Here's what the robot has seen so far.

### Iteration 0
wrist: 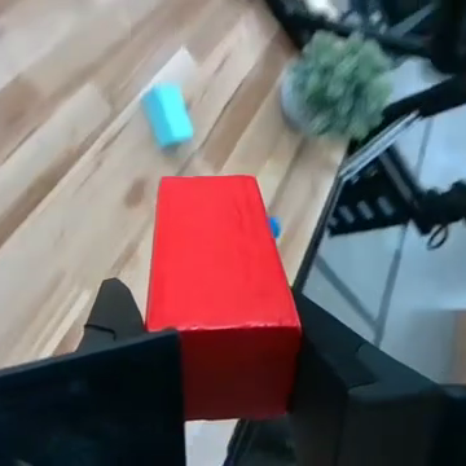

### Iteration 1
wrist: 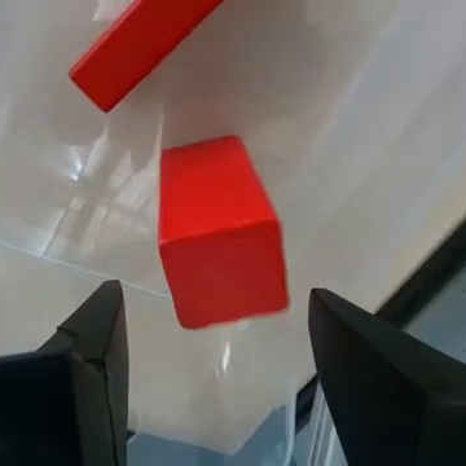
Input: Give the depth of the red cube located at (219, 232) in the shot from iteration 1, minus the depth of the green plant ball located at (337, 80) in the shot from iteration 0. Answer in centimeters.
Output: -42.7 centimeters.
